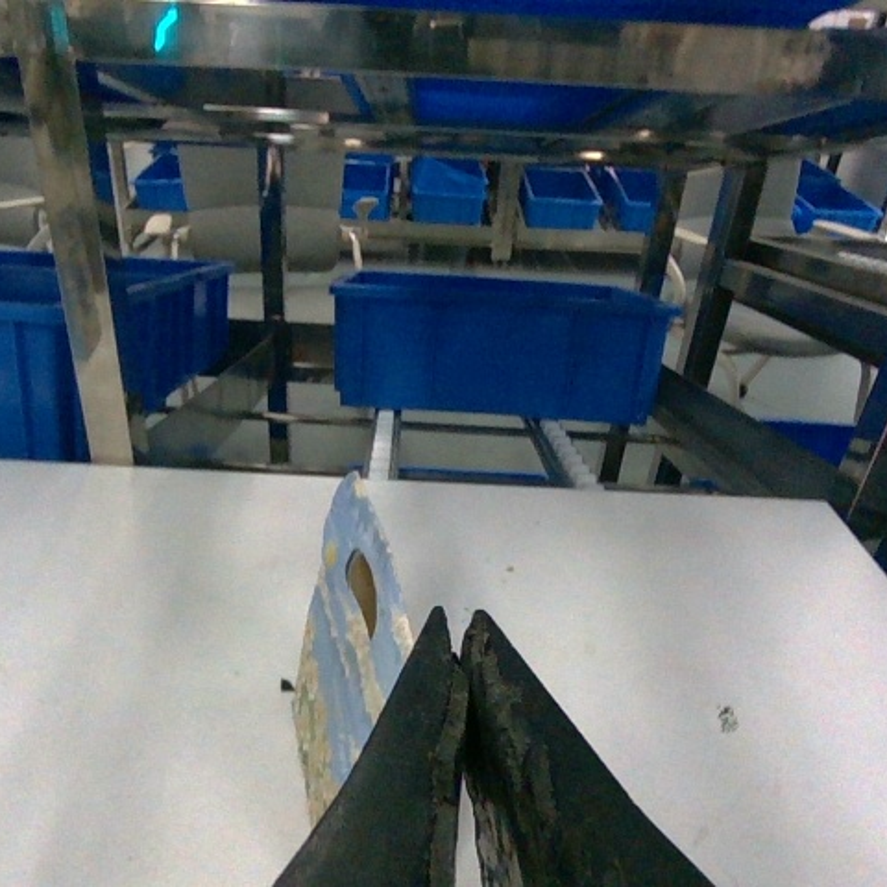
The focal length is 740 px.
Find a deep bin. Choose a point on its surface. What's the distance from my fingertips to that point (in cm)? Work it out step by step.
Where the fingertips would meet: at (460, 629), depth: about 10.1 cm
Deep bin: at (534, 350), depth: about 100.1 cm
Forward = object depth - fingertip depth = 100.1 - 10.1 = 90.0 cm
Right of the fingertips: about 18.0 cm
Down from the fingertips: about -17.4 cm
Straight-line distance = sqrt(forward^2 + right^2 + down^2) = sqrt(90.0^2 + 18.0^2 + (-17.4)^2) = 93.4 cm
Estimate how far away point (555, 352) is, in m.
1.00
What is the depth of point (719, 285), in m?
1.17
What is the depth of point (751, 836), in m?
0.38
